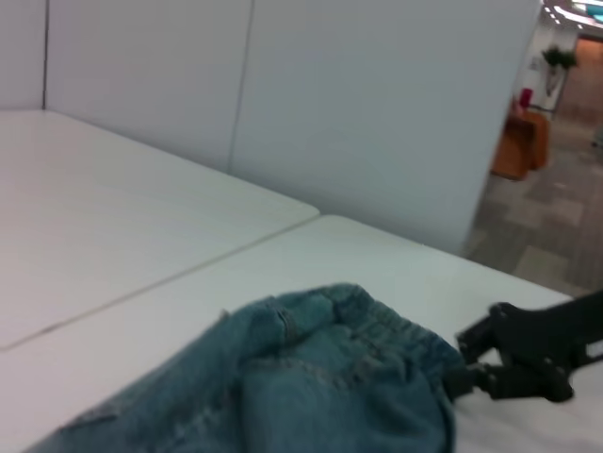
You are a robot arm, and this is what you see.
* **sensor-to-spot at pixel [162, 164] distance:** 857 mm
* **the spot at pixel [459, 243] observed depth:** 761 mm
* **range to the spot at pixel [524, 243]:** 2448 mm
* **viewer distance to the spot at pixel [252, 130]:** 856 mm
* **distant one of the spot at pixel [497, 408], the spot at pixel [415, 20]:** The spot at pixel [415, 20]
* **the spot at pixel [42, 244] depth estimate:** 535 mm
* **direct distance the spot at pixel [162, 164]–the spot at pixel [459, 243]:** 440 mm
